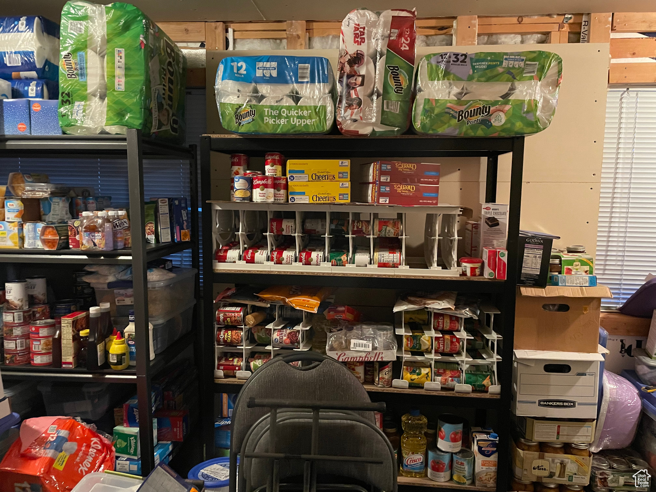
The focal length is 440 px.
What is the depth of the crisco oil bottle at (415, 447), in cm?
232.6
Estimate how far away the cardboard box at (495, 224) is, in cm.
217.2
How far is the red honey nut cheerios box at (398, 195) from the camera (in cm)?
215.4
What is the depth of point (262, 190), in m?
2.17
